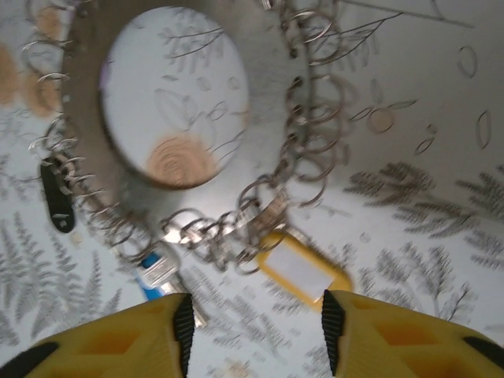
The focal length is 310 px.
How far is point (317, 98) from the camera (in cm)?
12.7
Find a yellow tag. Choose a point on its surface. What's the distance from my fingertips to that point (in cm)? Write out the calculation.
Where the fingertips would meet: at (258, 305), depth ≈ 9.3 cm
Yellow tag: at (300, 269), depth ≈ 14.1 cm
Ahead = object depth - fingertip depth = 14.1 - 9.3 = 4.8 cm
Right of the fingertips ≈ 2.0 cm
Down from the fingertips ≈ 0.1 cm
Straight-line distance = √(ahead² + right² + down²) = √(4.8² + 2.0² + 0.1²) = 5.2 cm
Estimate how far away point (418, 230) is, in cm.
12.3
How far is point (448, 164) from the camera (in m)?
0.12
